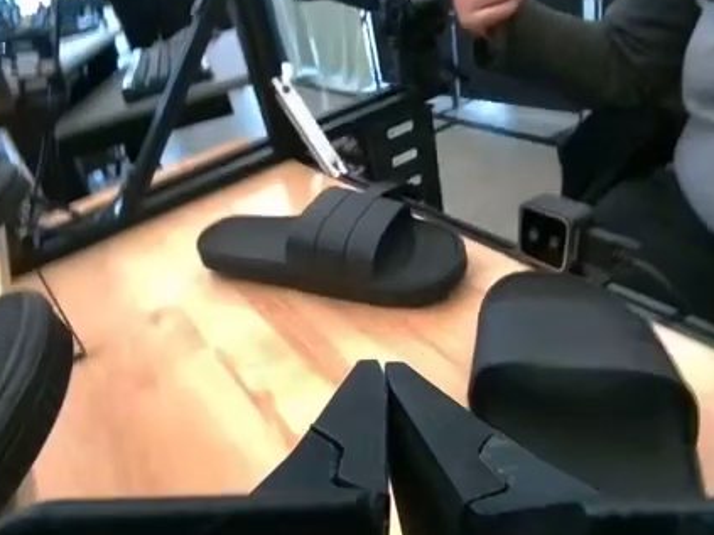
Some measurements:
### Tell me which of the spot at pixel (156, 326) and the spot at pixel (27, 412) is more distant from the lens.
spot at pixel (156, 326)

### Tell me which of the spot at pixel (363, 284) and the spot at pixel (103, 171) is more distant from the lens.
spot at pixel (103, 171)

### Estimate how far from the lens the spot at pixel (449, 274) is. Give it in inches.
16.5

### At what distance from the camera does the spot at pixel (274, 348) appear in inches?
16.0

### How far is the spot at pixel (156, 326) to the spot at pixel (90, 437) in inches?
4.7

